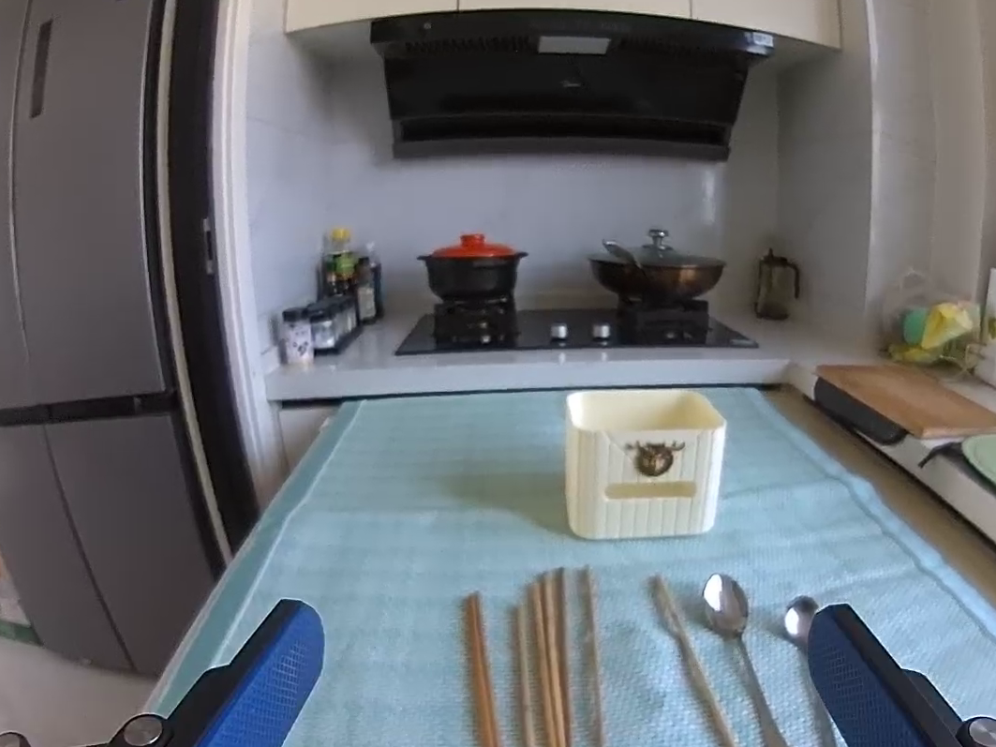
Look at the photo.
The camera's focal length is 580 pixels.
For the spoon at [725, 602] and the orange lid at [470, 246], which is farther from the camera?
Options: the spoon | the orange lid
the orange lid
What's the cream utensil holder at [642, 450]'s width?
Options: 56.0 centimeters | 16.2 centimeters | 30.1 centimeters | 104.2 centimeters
16.2 centimeters
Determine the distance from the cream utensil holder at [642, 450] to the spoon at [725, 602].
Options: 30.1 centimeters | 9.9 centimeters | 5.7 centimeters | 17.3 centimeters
17.3 centimeters
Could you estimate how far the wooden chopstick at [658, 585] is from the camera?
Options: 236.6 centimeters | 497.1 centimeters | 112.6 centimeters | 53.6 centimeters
53.6 centimeters
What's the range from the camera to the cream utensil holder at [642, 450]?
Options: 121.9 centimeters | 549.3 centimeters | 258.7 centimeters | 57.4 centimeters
57.4 centimeters
